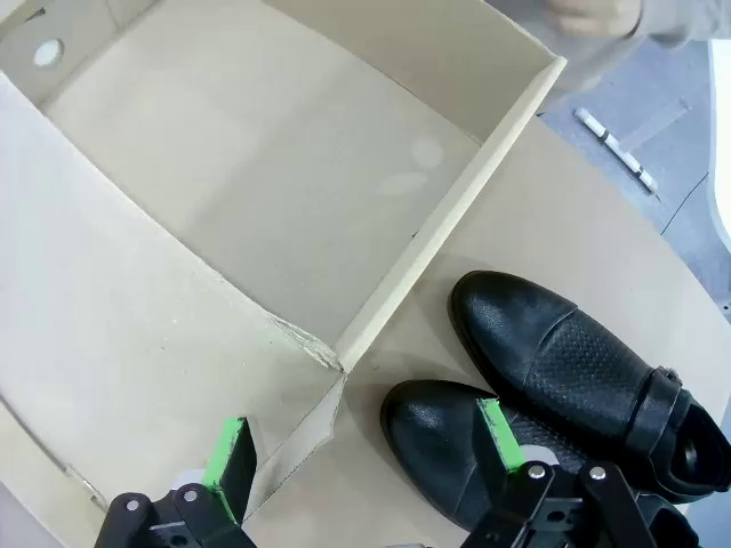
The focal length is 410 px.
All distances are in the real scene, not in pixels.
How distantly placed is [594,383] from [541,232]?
0.131 metres

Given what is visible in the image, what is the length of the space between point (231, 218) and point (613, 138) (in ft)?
5.563

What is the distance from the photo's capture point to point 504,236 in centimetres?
30.1

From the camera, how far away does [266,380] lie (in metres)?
0.147

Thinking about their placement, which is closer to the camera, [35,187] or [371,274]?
[35,187]

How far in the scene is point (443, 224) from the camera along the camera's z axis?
0.163 metres

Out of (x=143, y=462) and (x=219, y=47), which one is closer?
(x=143, y=462)

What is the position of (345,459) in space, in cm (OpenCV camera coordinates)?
(-1.2, 11.4, 25.4)

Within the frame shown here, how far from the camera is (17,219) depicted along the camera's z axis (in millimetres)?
152

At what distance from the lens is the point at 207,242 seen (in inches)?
10.36

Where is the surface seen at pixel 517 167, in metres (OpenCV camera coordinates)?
(0.126, -0.096, 0.315)

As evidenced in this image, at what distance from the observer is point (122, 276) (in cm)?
14.7

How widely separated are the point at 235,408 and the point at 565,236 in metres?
0.282

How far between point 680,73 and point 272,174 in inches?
106.03

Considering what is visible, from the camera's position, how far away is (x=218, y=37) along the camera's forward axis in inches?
11.51

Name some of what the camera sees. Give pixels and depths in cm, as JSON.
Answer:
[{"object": "shoes", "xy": [572, 365], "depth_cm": 23.3}]

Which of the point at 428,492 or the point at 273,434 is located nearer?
the point at 273,434

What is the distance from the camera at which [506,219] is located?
304 millimetres
